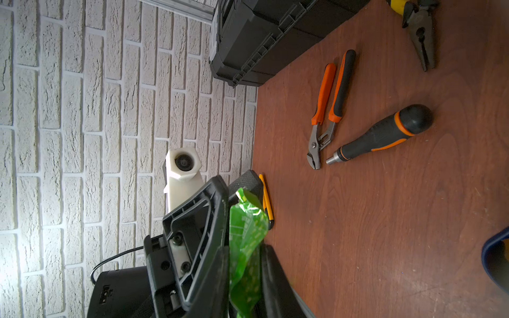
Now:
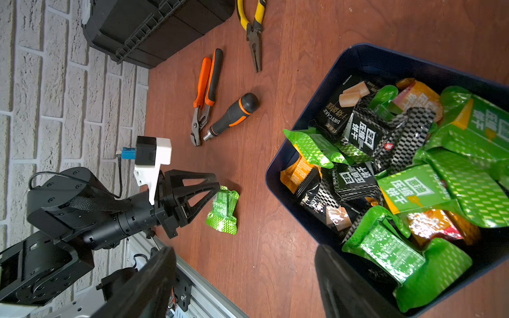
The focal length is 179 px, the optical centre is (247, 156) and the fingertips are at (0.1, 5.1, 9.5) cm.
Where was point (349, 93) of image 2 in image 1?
out of view
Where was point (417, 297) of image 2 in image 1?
out of view
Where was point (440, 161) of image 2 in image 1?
out of view
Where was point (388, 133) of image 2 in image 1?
out of view
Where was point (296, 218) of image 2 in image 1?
out of view
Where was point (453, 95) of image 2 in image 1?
out of view
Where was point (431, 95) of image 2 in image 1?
out of view
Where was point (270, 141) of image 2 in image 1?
[463, 179]
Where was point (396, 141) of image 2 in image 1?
out of view
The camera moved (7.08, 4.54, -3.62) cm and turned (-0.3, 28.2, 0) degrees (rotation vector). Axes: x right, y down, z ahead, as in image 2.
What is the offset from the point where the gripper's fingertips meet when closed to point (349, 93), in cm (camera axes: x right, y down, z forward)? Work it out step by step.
In image 1: out of view, so can't triangulate
Depth by eye ≈ 21.4 cm
Right of the camera ≈ 12.3 cm
Down from the camera ≈ -7.0 cm
From the fingertips = (right, down, depth) - fingertips = (12.3, -7.0, 21.4) - (0.1, 5.1, 9.5) = (12.2, -12.1, 11.9) cm
Between the fingers? no
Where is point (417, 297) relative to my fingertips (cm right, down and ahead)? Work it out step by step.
In image 1: out of view, so can't triangulate
Depth by eye ≈ 15.5 cm
Right of the camera ≈ 14.9 cm
Down from the camera ≈ 11.5 cm
From the fingertips = (right, down, depth) - fingertips = (14.9, 11.5, 15.5) - (0.1, 5.1, 9.5) = (14.8, 6.4, 6.0) cm
Between the fingers? no
